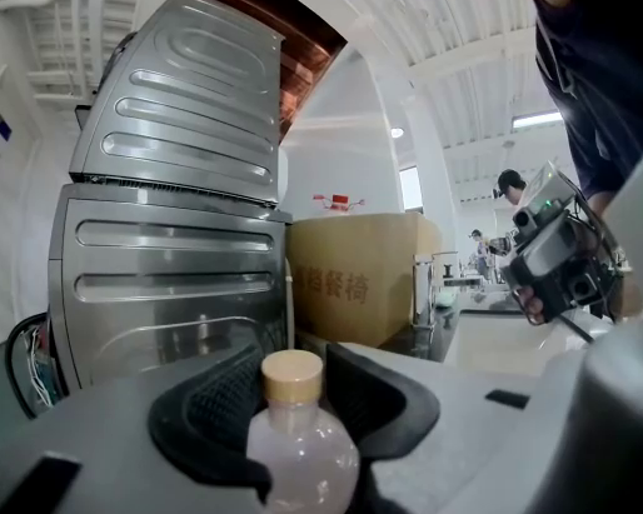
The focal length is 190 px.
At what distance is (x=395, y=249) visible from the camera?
20.63 inches

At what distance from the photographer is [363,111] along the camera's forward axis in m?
1.19

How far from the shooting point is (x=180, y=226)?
302 millimetres

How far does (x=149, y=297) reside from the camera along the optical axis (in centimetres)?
25.3

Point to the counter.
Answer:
(502, 342)

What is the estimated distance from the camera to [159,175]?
267mm

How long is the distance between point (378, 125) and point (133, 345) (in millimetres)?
1566

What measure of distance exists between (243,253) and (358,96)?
153.3 centimetres

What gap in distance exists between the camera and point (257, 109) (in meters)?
0.44

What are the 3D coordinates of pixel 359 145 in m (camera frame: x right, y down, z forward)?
(0.286, -0.785, 1.230)

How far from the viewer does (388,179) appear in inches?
43.61

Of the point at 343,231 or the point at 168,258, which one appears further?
the point at 343,231

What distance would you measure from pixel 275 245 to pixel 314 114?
1633 mm

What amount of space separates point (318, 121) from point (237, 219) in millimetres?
1554

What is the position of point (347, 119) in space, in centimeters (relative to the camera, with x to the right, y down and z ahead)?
(22.4, -106.0, 127.8)

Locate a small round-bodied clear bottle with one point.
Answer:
[303, 453]

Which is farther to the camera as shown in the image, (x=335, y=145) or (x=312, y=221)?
(x=335, y=145)

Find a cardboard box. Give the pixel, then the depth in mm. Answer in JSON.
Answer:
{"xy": [359, 274], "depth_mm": 586}

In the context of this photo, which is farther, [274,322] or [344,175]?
[344,175]

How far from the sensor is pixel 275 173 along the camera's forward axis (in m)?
0.48
